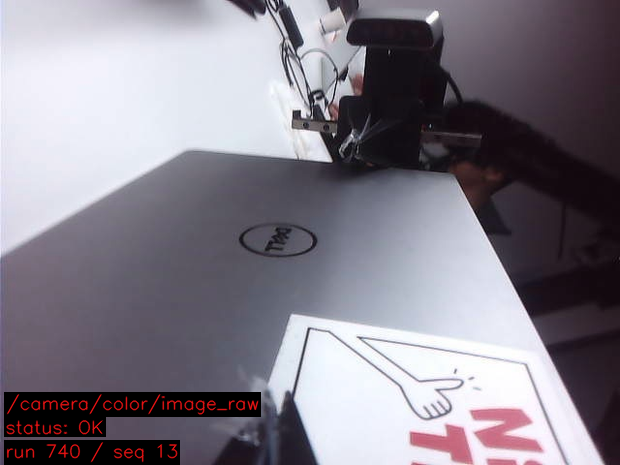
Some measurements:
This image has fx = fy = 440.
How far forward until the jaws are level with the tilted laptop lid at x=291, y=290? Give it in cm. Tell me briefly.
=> Looks like 7.0cm.
